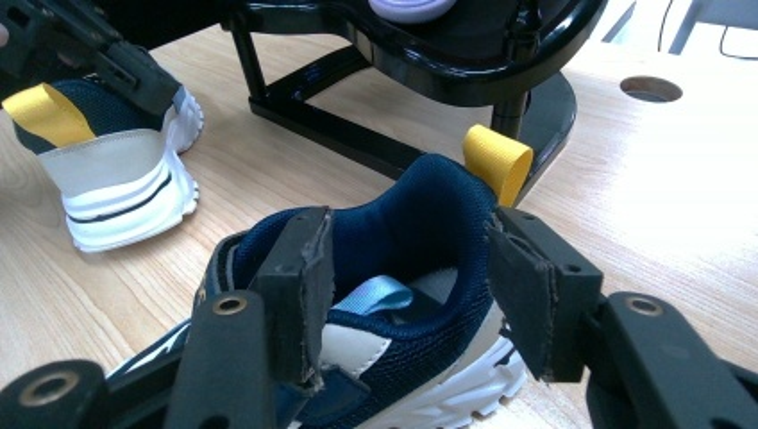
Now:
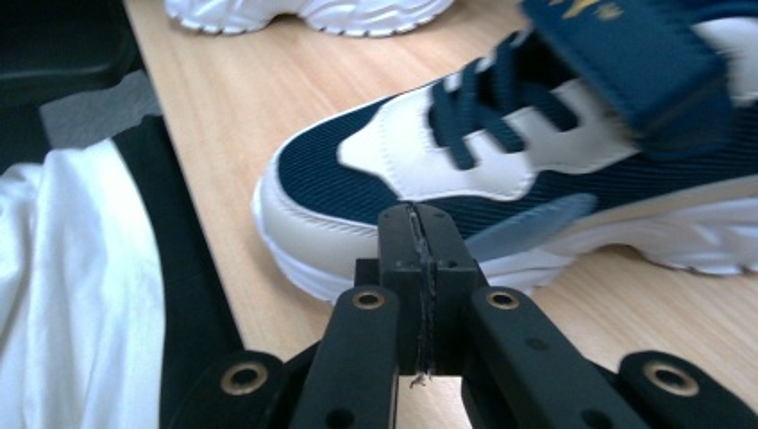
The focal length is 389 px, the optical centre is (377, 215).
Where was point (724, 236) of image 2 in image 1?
[443, 408]
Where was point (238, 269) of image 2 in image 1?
out of view
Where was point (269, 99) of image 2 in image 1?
[43, 337]
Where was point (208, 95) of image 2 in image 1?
out of view
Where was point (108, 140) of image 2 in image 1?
out of view
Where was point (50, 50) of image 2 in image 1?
out of view
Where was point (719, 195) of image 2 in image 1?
[409, 398]
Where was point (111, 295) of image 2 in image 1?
out of view
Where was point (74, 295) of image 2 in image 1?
out of view
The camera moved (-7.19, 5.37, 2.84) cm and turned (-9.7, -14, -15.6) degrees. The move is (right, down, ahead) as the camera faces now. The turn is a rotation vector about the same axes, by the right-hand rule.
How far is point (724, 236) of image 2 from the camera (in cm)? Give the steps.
Match in image 1: (443, 408)
Lens distortion: small
Corrected for the turn = (443, 408) rotated by (9.7, 14, 15.6) degrees = (491, 363)
Parallax in x = 491 - 724 = -233 px
Pixels from centre = 491 - 377 = 114 px
Depth = (focal length × move right - pixels from centre × move ahead) / parallax = (389 × (-7.19) - 114 × 2.84) / (-233) = (-2796.91 - 323.76) / (-233) = -3120.67 / (-233) = 13.4 cm
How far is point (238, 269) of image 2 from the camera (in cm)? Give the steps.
Match in image 1: out of view, so can't triangulate
Estimated depth ≈ 16.7 cm
